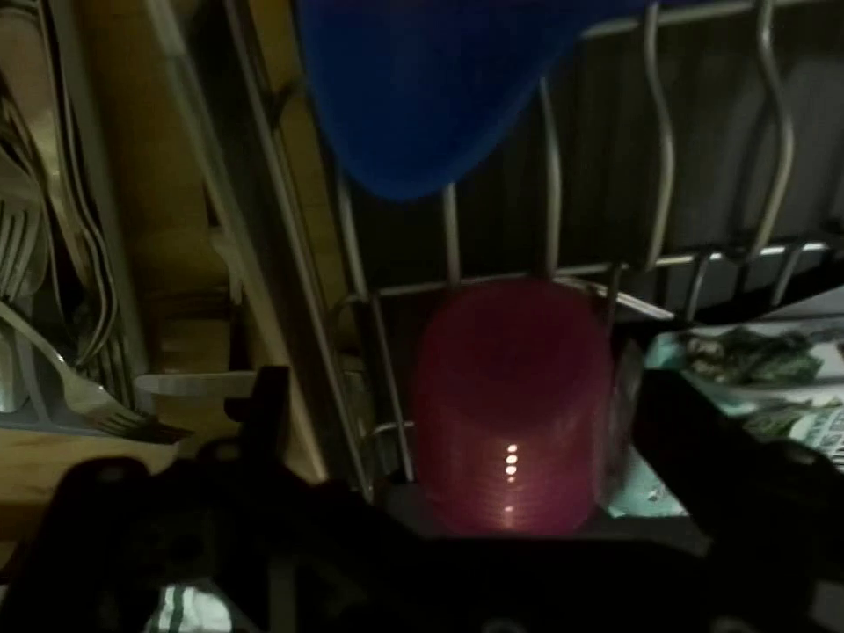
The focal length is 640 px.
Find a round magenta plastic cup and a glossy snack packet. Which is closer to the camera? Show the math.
Round magenta plastic cup: pixel (514, 405), depth ≈ 18.7 cm
Glossy snack packet: pixel (796, 365), depth ≈ 22.0 cm
Comparison: 18.7 < 22.0
Closer: round magenta plastic cup
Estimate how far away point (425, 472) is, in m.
0.23
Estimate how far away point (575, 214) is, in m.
0.25
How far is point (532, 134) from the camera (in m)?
0.23
